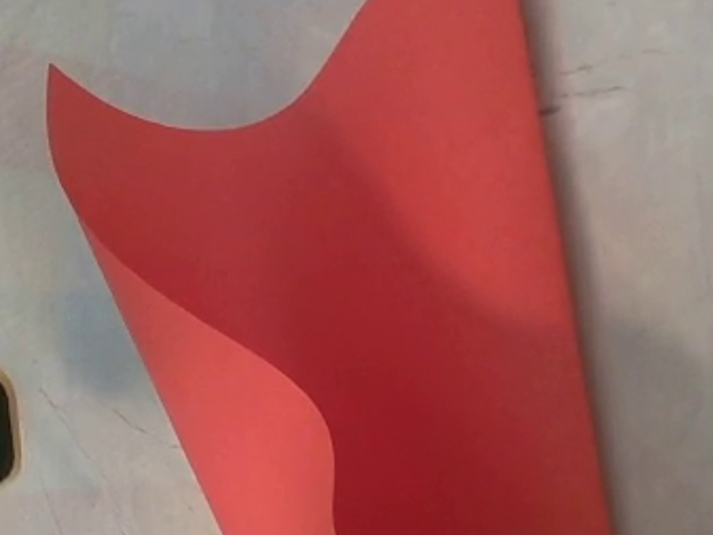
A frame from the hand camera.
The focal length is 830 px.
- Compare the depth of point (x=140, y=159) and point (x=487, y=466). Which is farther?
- Point (x=140, y=159).
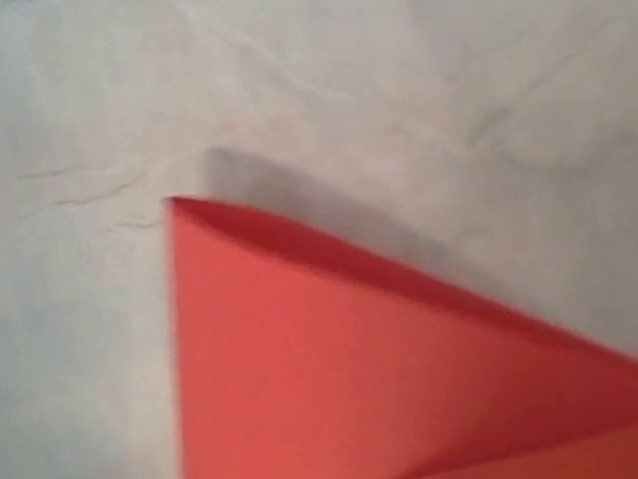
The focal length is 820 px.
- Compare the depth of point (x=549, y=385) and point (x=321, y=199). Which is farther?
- Point (x=321, y=199).
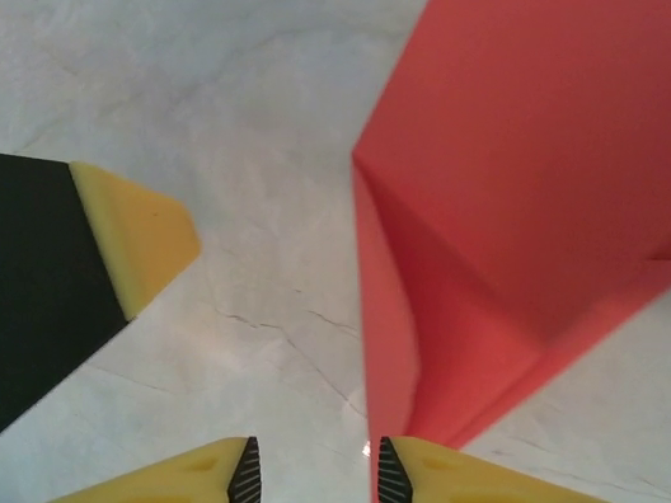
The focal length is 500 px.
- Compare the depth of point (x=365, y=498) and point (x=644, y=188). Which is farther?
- Point (x=365, y=498).
